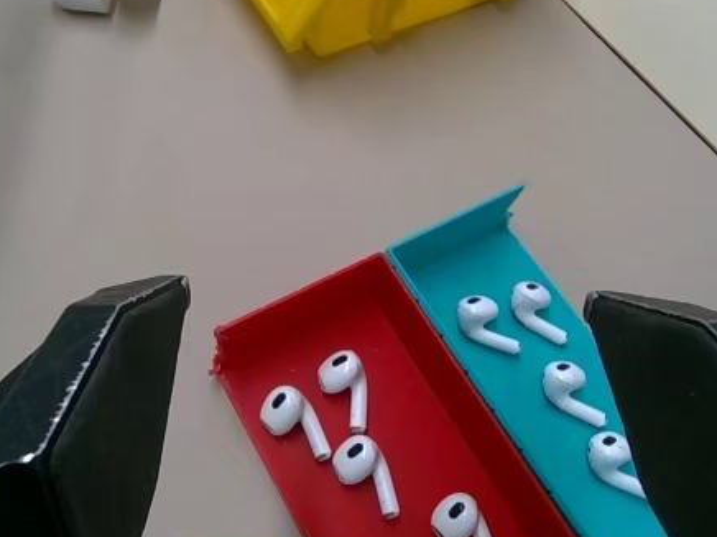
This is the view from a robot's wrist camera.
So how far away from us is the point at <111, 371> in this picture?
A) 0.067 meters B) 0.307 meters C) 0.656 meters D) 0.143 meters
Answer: A)
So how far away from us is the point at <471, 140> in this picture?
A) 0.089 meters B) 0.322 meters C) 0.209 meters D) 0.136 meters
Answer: B)
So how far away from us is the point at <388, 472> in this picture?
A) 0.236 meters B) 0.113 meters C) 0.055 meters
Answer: A)
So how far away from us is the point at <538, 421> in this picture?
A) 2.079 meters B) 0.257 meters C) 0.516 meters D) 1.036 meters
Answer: B)
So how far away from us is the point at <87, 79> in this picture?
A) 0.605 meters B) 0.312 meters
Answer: B)
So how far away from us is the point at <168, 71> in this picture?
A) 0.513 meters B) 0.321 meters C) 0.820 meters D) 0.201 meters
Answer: B)
